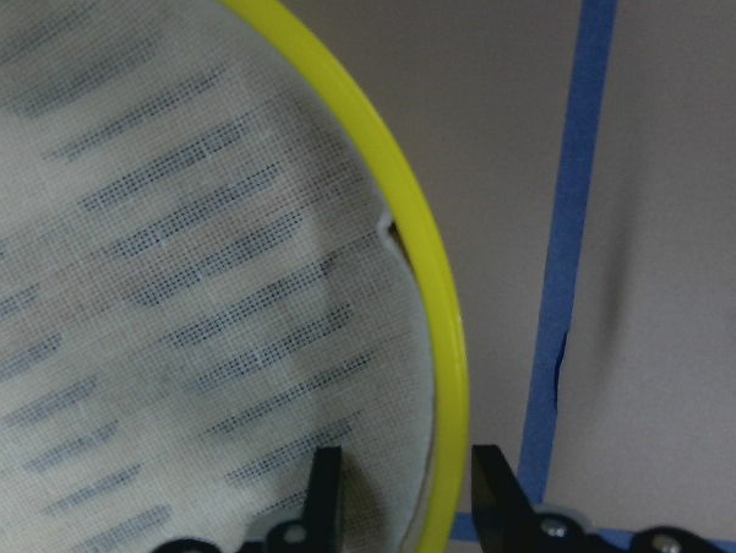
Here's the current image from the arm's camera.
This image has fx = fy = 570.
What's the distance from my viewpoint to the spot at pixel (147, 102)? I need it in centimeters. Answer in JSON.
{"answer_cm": 14.3}
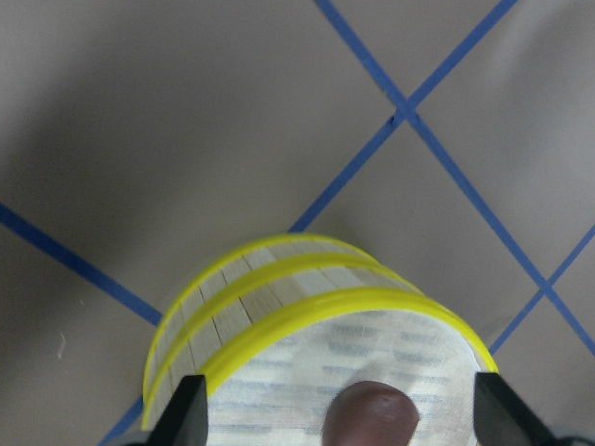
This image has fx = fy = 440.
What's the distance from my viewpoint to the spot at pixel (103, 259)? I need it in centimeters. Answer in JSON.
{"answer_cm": 31.1}
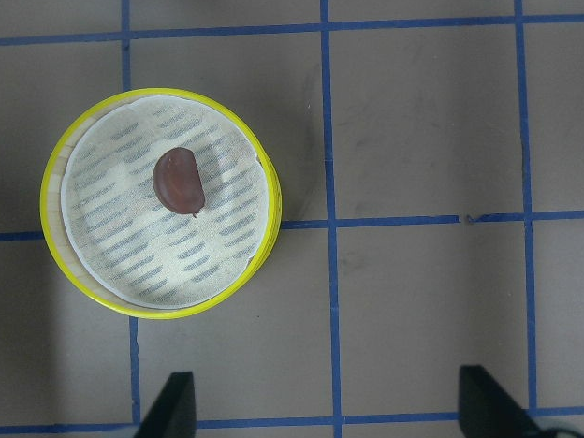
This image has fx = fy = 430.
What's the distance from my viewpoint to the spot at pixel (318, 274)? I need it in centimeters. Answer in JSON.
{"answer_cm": 52.5}
